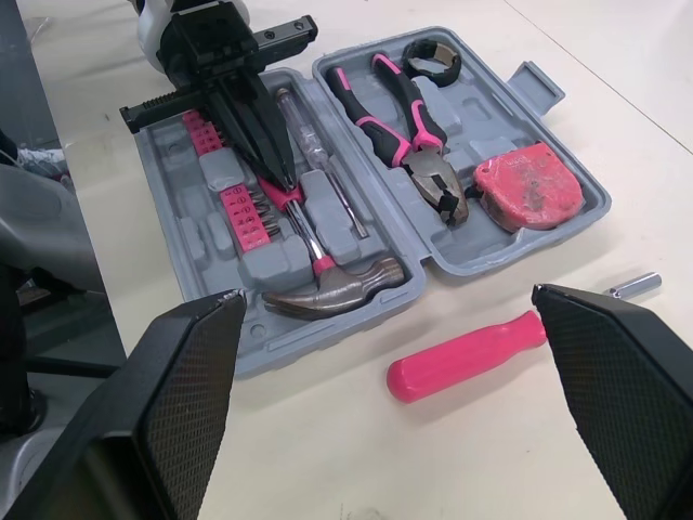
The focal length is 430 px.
Input: What depth does the camera see the spot at (454, 192) at?
a) 26 cm b) 54 cm
Output: a) 26 cm
Input: What depth does the camera see the spot at (326, 379) at?
a) 12 cm b) 22 cm
Output: b) 22 cm
Input: What depth does the camera see the spot at (604, 138) at?
a) 32 cm b) 4 cm c) 8 cm d) 16 cm
Output: a) 32 cm
Input: What depth does the camera see the spot at (218, 101) at?
a) 24 cm b) 15 cm
Output: a) 24 cm
